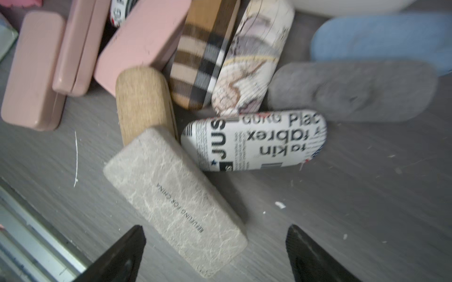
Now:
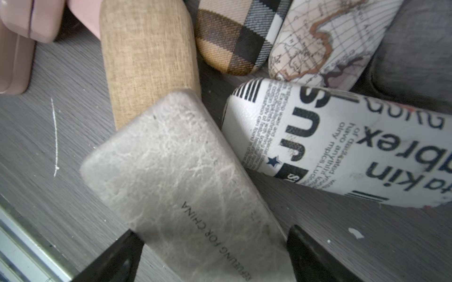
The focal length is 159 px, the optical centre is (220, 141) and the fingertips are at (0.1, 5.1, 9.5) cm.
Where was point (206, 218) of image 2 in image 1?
[171, 192]
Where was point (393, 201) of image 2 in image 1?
[285, 163]
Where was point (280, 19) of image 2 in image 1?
[214, 79]
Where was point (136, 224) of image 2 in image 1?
[132, 199]
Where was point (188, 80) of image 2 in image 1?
[161, 117]
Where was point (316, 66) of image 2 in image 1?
[233, 104]
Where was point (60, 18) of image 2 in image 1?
[88, 84]
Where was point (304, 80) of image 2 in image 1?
[228, 112]
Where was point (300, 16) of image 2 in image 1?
[223, 79]
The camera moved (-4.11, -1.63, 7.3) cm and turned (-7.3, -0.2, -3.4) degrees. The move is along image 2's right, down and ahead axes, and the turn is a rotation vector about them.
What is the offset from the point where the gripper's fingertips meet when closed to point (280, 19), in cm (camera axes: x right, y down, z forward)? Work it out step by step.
In image 1: (214, 79)
Lens distortion: small
With the camera's turn undone = (214, 79) rotated by (7.3, 0.2, 3.4) degrees = (219, 54)
Parallax in x = 219 - 280 = -61 px
Pixels from centre = 219 - 220 = -1 px
Depth = (focal length * move right - pixels from centre * move ahead) / parallax = (159 * (-4.11) - (-1) * 7.3) / (-61) = (-653.49 - (-7.3)) / (-61) = -646.19 / (-61) = 10.6 cm
Right of the camera ≈ 4.1 cm
Down from the camera ≈ -7.7 cm
From the fingertips = (right, down, depth) - fingertips = (4.1, -7.7, 10.6) - (0.1, 5.1, 9.5) = (4.0, -12.8, 1.1) cm
If I closed now, would that point be between the fingertips? no
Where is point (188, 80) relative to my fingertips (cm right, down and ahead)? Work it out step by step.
In image 1: (161, 117)
Lens distortion: small
With the camera's turn undone = (161, 117) rotated by (7.3, 0.2, 3.4) degrees = (162, 92)
Parallax in x = 162 - 188 = -26 px
Pixels from centre = 162 - 220 = -58 px
Depth = (focal length * move right - pixels from centre * move ahead) / parallax = (159 * (-4.11) - (-58) * 7.3) / (-26) = (-653.49 - (-423.4)) / (-26) = -230.09 / (-26) = 8.8 cm
Right of the camera ≈ -1.8 cm
Down from the camera ≈ -3.2 cm
From the fingertips = (right, down, depth) - fingertips = (-1.8, -3.2, 8.8) - (0.1, 5.1, 9.5) = (-1.9, -8.3, -0.7) cm
If I closed now, would that point be between the fingertips? no
